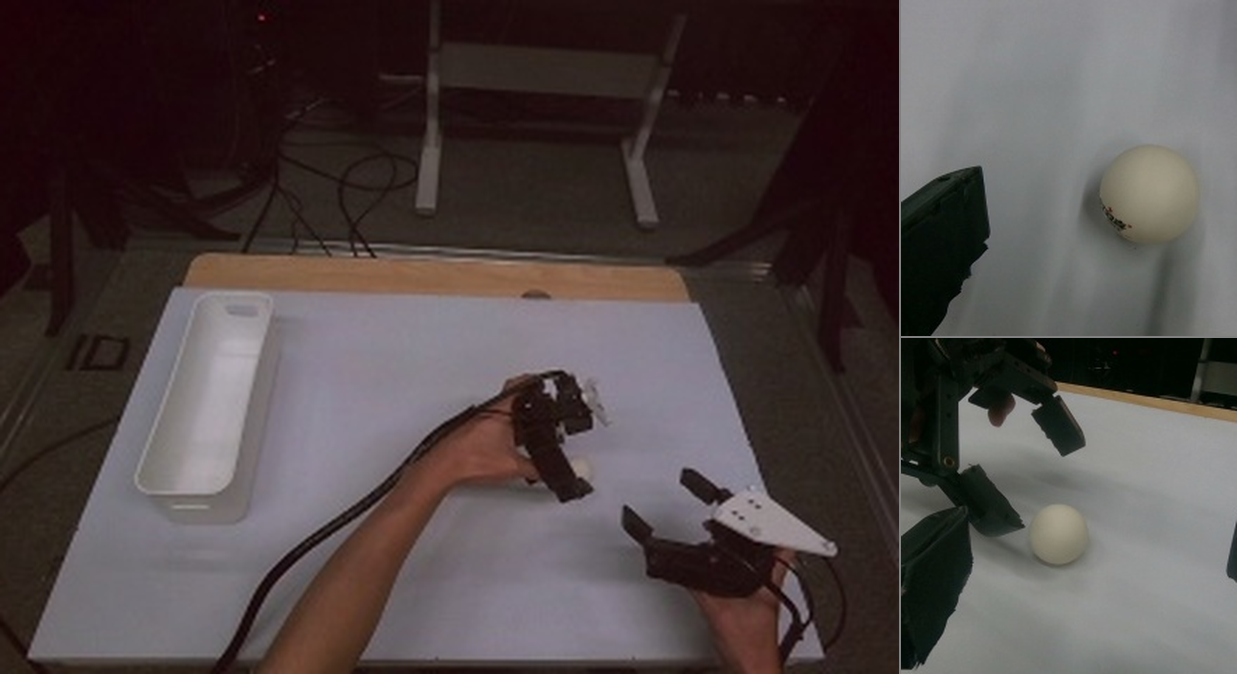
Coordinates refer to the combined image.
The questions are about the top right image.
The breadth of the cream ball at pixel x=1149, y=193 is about 3.8 cm.
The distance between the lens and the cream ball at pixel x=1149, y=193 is 10.7 cm.
